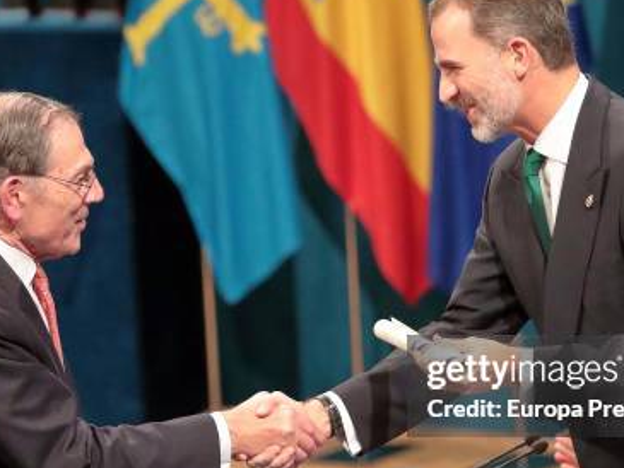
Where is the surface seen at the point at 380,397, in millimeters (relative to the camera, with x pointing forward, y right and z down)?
(6469, 146, 349)

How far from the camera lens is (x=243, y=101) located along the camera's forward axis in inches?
544

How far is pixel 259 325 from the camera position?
16.7 meters

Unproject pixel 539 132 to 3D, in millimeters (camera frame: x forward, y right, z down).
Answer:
(5245, 394, -176)

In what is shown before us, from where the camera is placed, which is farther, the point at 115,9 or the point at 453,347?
the point at 115,9

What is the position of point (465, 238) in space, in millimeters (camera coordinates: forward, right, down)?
(13290, 676, 19)

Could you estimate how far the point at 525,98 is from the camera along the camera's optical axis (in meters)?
5.19

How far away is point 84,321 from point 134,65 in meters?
1.34

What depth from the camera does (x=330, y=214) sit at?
16018 millimetres

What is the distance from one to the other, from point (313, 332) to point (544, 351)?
11453 mm

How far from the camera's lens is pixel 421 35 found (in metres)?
13.8

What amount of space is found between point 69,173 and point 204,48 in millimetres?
8241

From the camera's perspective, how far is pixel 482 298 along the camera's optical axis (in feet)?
19.9

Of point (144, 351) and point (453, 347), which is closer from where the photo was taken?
point (453, 347)

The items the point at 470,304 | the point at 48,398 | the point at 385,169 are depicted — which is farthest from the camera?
the point at 385,169

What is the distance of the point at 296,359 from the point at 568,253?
11.6 m

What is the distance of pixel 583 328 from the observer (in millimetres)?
4952

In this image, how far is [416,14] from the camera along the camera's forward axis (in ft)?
45.4

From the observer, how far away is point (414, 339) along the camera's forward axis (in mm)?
5764

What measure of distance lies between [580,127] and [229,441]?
1.00m

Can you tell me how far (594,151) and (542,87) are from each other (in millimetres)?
237

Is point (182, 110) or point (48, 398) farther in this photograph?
point (182, 110)

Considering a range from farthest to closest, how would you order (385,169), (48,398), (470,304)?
(385,169) > (470,304) > (48,398)
